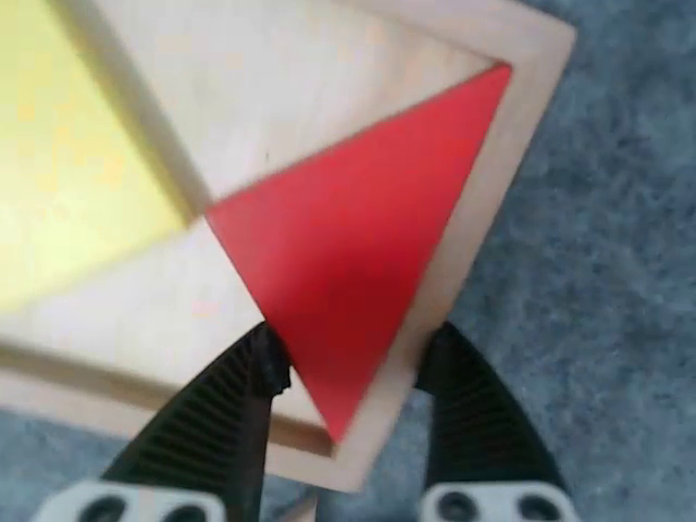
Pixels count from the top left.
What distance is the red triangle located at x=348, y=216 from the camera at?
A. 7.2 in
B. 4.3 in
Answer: B
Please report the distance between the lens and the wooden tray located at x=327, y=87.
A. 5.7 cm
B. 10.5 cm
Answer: B
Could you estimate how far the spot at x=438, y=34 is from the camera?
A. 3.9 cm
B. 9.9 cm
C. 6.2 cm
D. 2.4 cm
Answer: B
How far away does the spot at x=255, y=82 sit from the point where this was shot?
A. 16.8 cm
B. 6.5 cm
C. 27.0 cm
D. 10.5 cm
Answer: D
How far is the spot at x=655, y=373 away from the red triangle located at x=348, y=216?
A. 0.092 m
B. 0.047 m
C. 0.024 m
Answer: A
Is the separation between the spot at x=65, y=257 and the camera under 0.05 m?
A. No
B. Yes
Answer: A
